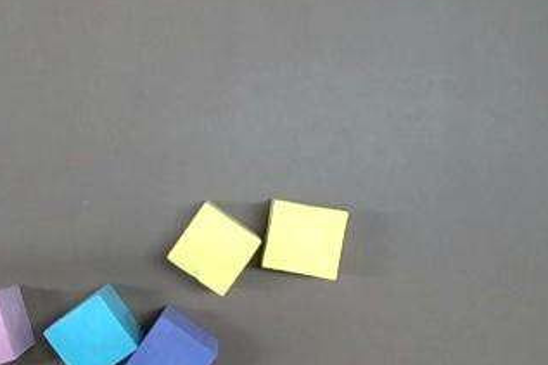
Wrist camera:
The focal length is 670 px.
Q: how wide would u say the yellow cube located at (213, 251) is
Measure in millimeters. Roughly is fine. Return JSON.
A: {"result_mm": 59}
